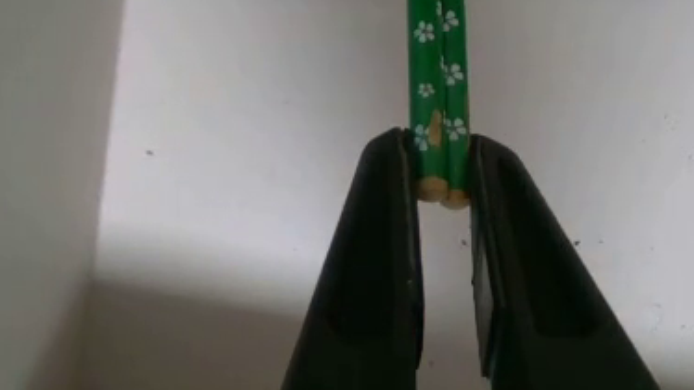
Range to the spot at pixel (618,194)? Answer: 25.0 cm.
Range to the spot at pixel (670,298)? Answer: 26.7 cm.
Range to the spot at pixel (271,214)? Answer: 25.9 cm.
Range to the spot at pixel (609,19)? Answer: 22.6 cm.
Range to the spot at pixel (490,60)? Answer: 23.2 cm.
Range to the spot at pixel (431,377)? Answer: 26.6 cm.
